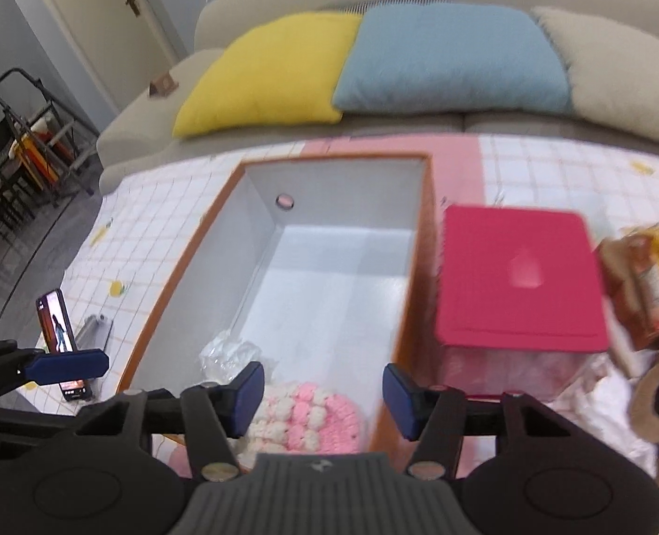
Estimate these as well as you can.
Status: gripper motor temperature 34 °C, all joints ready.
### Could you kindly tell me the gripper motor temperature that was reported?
The reported gripper motor temperature is 34 °C.

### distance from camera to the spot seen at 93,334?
45 cm

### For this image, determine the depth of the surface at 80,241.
156 cm

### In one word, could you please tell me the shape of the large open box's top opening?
Rectangular

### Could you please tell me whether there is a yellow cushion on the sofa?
Yes, there is a yellow cushion on the sofa.

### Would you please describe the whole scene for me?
A table with a white grid-patterned cloth holds a large open box with a white interior, with a pink and cream knitted-looking item and some clear plastic at its near end. To its right is a container with a pinkish-red lid, and a phone with its screen lit is on the left. Behind the table is a light-coloured sofa with yellow, blue and beige cushions, and dark gripper parts fill the bottom of the view.

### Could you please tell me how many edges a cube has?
Twelve edges

